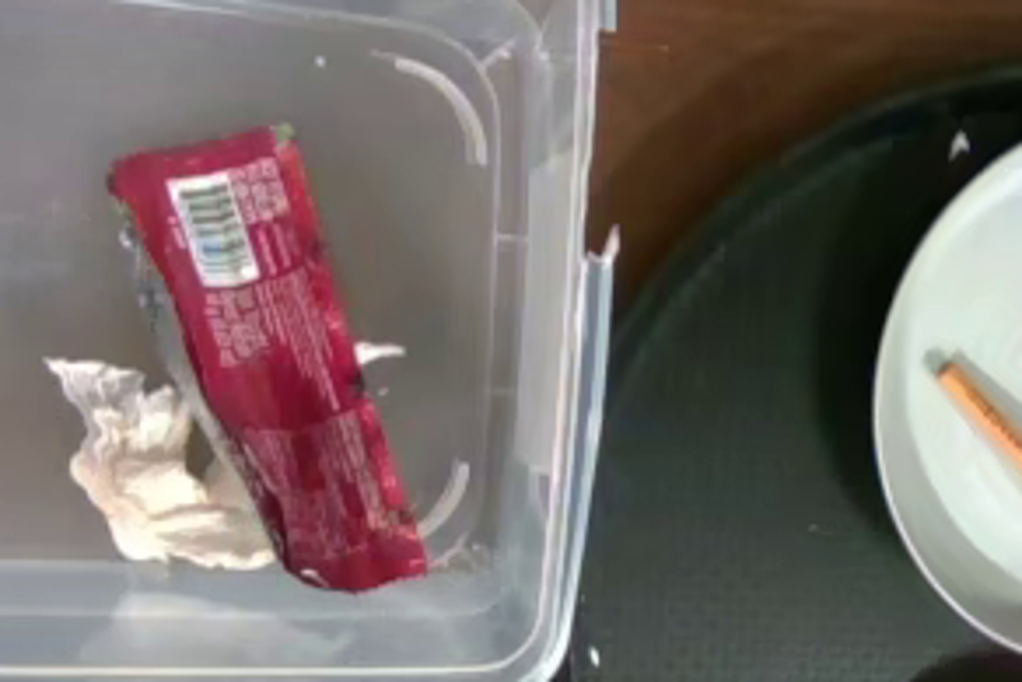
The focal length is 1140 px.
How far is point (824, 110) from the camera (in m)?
0.372
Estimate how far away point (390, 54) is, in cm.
33.8
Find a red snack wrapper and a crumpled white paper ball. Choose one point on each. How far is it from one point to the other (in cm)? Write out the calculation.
Red snack wrapper: pixel (267, 354), depth ≈ 31.4 cm
Crumpled white paper ball: pixel (148, 470), depth ≈ 31.5 cm
Gap across the image ≈ 4.7 cm
Depth gap = 31.5 - 31.4 = 0.1 cm
Distance = sqrt(gap across the image^2 + depth gap^2) = sqrt(4.7^2 + 0.1^2) = 4.7 cm
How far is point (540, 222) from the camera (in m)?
0.308
